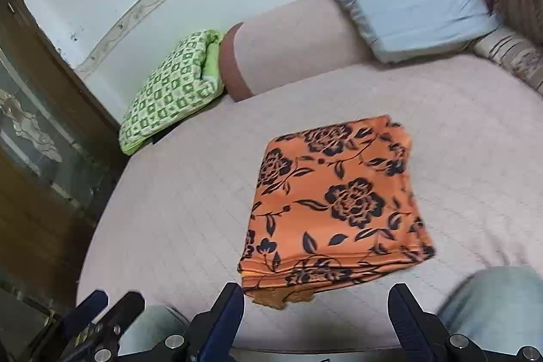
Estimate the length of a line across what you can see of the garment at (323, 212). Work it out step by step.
Actual size ≈ 23.2 cm
Edge pixels: (248, 228), (412, 194)
Size in the image = √((412 - 248)² + (228 - 194)²) = 167 px
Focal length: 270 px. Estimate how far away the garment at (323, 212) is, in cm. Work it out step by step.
Depth = focal length × actual size / size in the image = 270 × 23.2 / 167 = 37.5 cm
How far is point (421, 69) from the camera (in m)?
0.559
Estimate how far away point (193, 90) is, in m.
0.759
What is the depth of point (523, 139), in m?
0.341
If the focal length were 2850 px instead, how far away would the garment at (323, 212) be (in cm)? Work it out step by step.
Depth = focal length × actual size / size in the image = 2850 × 23.2 / 167 = 395.9 cm
